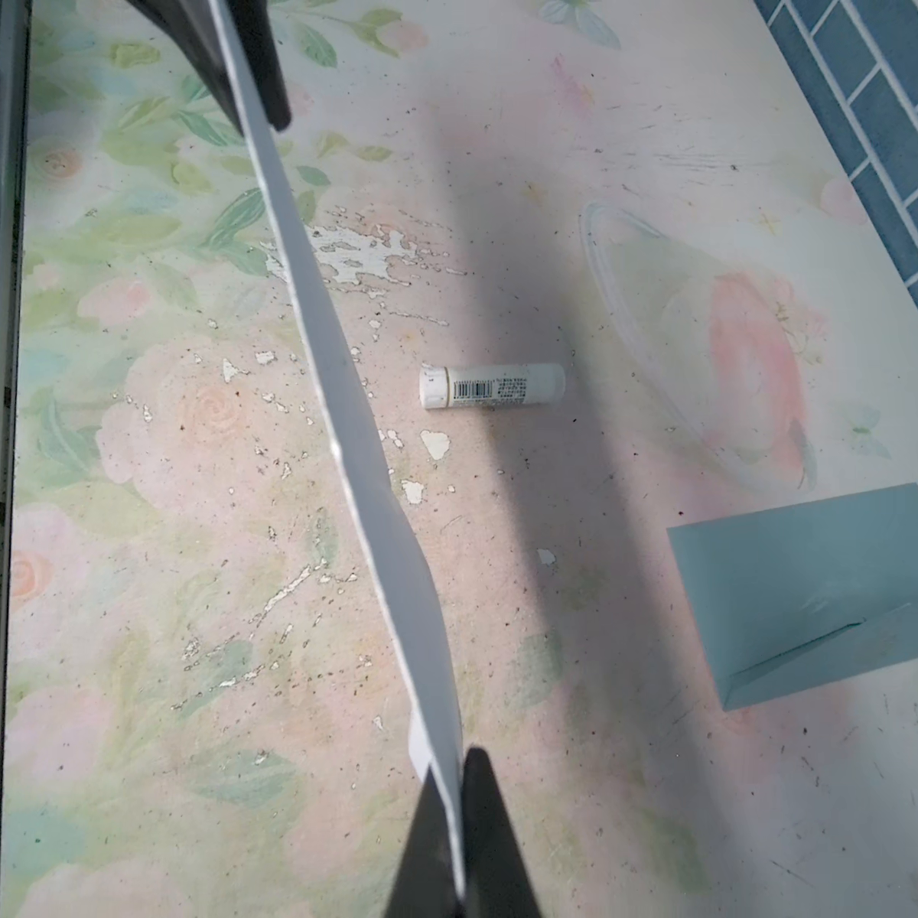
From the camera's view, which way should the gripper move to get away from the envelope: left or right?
left

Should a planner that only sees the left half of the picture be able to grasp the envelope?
no

